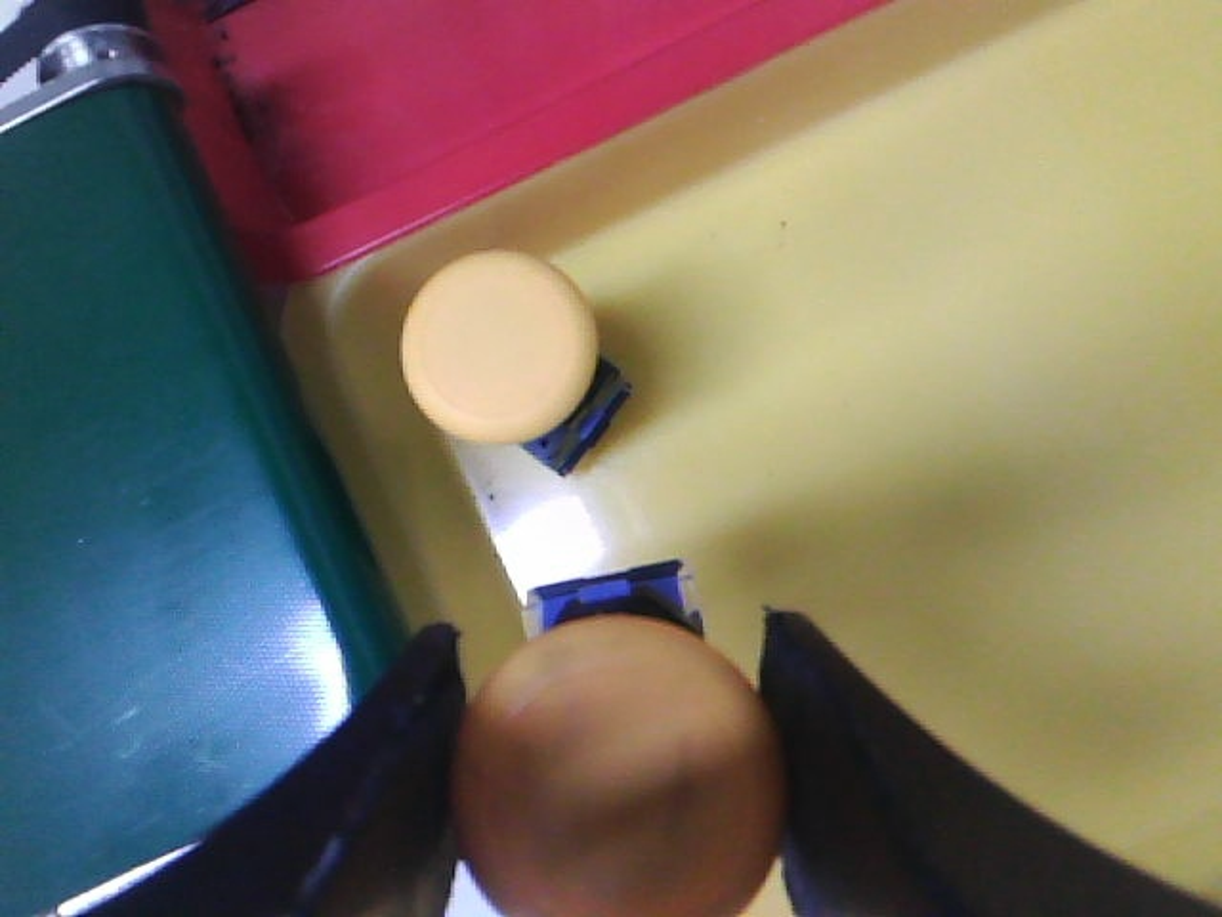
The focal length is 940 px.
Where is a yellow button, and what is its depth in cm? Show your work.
Pixel: (499, 354)
Edges: (401, 346), (596, 346)
Size in the image = 596 - 401 = 195 px
Actual size ≈ 3.8 cm
Depth = focal length * actual size / size in the image = 940 * 3.8 / 195 = 18.3 cm
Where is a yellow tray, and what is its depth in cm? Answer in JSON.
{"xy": [902, 276], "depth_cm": 25.5}
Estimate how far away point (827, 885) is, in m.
0.09
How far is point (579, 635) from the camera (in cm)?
10.1
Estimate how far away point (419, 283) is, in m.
0.25
